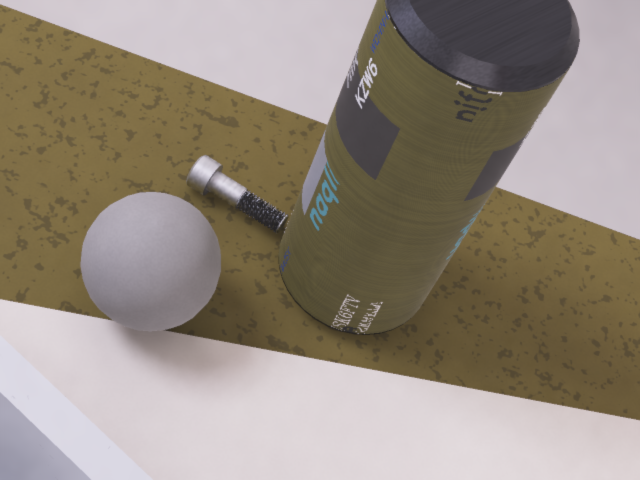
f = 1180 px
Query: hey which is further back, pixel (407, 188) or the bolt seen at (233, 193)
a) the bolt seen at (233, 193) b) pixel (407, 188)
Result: a)
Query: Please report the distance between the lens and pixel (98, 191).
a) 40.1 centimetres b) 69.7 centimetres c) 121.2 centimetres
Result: a)
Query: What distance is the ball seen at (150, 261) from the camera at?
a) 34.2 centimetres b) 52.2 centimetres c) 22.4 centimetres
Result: a)
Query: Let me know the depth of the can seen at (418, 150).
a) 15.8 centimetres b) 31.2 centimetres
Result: b)
